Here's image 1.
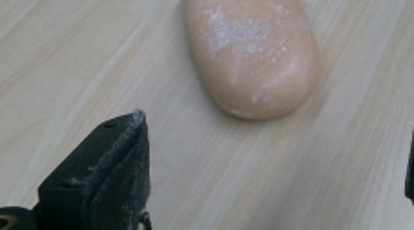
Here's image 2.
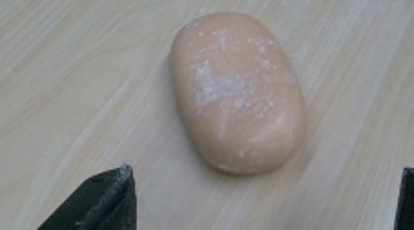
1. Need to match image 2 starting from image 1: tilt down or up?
up
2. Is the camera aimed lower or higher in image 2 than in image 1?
higher
